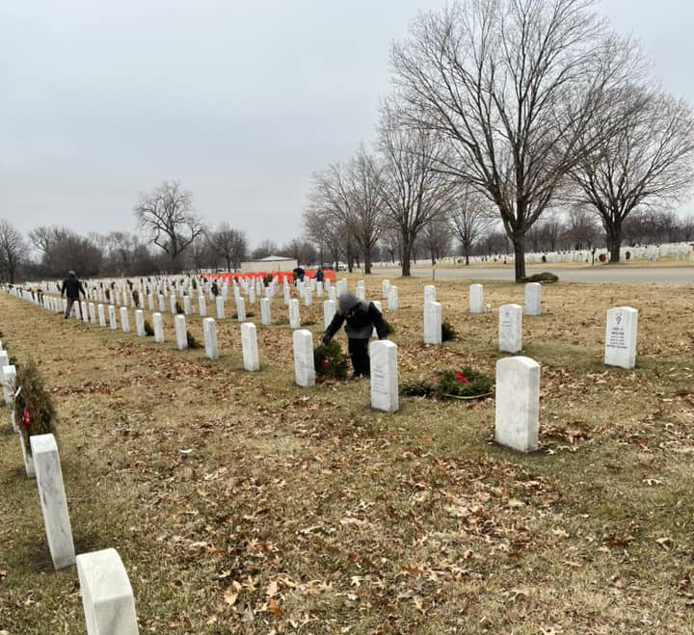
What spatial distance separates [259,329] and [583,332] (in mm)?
8999

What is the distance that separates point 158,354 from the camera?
1163cm

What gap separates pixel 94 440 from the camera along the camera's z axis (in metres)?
5.93

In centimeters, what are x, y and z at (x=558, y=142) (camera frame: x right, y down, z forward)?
(992, -822, 2197)

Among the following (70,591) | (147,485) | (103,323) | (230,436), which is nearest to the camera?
(70,591)

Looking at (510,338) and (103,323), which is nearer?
(510,338)

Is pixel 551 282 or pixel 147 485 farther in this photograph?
pixel 551 282

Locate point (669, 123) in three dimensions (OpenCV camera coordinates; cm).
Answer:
(2116, -1271, 3075)

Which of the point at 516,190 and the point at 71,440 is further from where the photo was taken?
the point at 516,190

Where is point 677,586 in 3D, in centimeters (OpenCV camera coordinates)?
(198, 161, 281)

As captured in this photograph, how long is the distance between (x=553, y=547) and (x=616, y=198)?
3829 cm

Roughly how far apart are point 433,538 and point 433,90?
78.3ft

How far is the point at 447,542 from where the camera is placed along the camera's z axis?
3432mm

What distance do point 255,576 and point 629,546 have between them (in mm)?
2567

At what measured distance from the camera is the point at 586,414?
5633mm

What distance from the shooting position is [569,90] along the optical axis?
2161cm

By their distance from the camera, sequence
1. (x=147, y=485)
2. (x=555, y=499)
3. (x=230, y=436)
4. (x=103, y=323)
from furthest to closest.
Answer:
(x=103, y=323), (x=230, y=436), (x=147, y=485), (x=555, y=499)

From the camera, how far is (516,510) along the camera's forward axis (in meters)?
3.78

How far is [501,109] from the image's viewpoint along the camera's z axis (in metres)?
22.7

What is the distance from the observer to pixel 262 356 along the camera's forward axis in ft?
34.6

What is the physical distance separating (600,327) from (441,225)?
52.7 m

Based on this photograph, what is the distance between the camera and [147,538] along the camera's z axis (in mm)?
3732

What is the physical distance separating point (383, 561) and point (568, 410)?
3638mm
